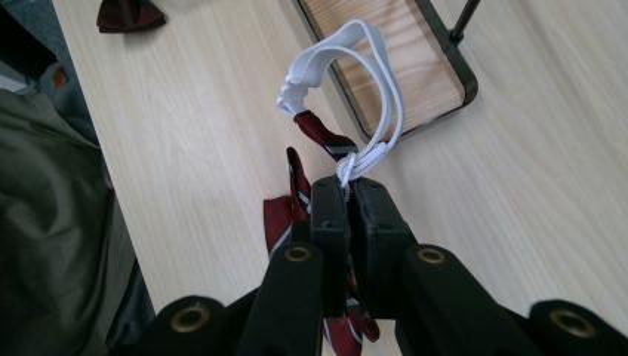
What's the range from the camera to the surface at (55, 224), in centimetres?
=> 32.2 cm
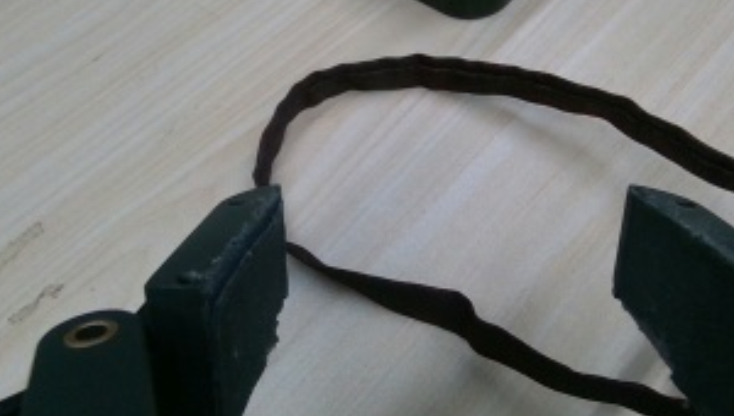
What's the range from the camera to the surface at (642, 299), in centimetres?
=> 9.2 cm
